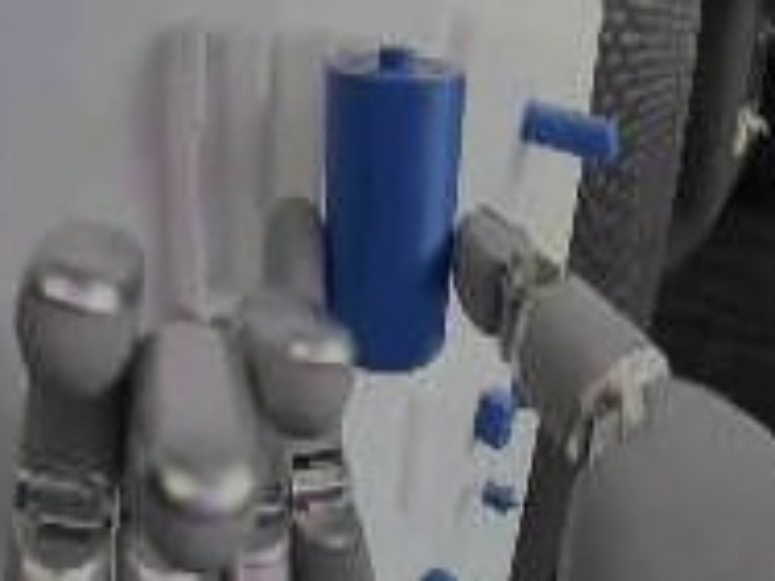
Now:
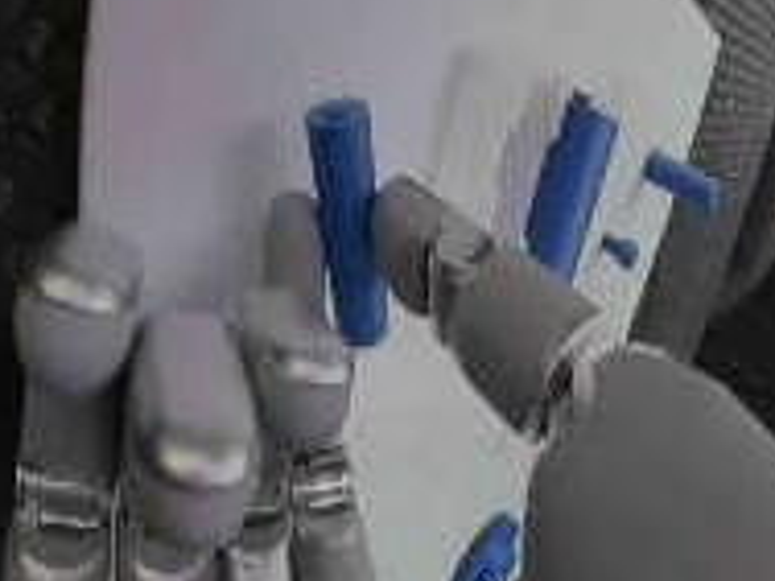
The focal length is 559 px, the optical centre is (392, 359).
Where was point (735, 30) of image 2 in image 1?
out of view
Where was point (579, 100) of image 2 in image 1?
[365, 59]
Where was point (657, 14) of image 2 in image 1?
out of view
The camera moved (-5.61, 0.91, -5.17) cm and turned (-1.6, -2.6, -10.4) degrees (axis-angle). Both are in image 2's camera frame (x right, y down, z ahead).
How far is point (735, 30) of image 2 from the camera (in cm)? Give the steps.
In image 1: out of view, so can't triangulate
Estimated depth ≈ 35.6 cm
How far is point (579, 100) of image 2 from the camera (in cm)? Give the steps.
In image 1: (365, 59)
Lens distortion: too large to triangulate
Estimated depth ≈ 18.6 cm
